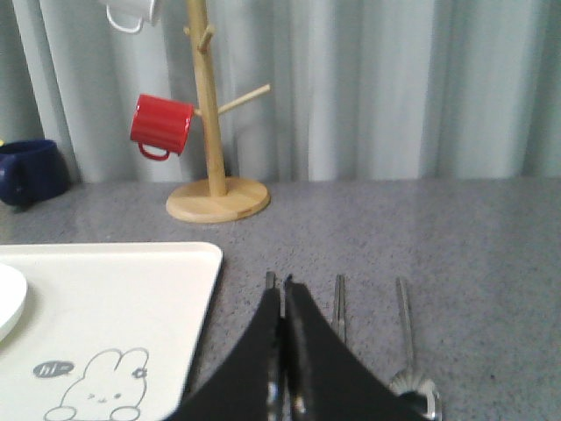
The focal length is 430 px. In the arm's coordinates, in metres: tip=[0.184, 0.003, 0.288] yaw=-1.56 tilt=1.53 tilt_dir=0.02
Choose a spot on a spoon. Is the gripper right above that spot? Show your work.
Spoon: at (409, 383)
Spot straight below the gripper: below the picture
Gap right in the picture ~ 0.082 m
Gap up in the picture ~ 0.149 m
Picture right, in the arm's axes = (cos(yaw), sin(yaw)) = (cos(-1.56), sin(-1.56)) = (0.011, -1.000)
Picture up, in the arm's axes = (-sin(yaw), cos(yaw)) = (1.000, 0.011)
Move = gap right * picture right + gap up * picture up = 0.082 * (0.011, -1.000) + 0.149 * (1.000, 0.011) = (0.150, -0.080) m
Target = tip + move = (0.184, 0.003) + (0.150, -0.080) = (0.334, -0.077) m
Length of the move = sqrt(0.150**2 + (-0.080)**2) = 0.170 m
Lined up (within 0.02 m)? 0.170 >= 0.02, so no
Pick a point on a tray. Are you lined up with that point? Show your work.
Tray: at (100, 346)
Spot straight below the gripper: below the picture
Gap right in the picture ~ -0.166 m
Gap up in the picture ~ 0.194 m
Picture right, in the arm's axes = (cos(yaw), sin(yaw)) = (cos(-1.56), sin(-1.56)) = (0.011, -1.000)
Picture up, in the arm's axes = (-sin(yaw), cos(yaw)) = (1.000, 0.011)
Move = gap right * picture right + gap up * picture up = -0.166 * (0.011, -1.000) + 0.194 * (1.000, 0.011) = (0.192, 0.168) m
Target = tip + move = (0.184, 0.003) + (0.192, 0.168) = (0.376, 0.171) m
Length of the move = sqrt(0.192**2 + 0.168**2) = 0.255 m
Lined up (within 0.02 m)? 0.255 >= 0.02, so no
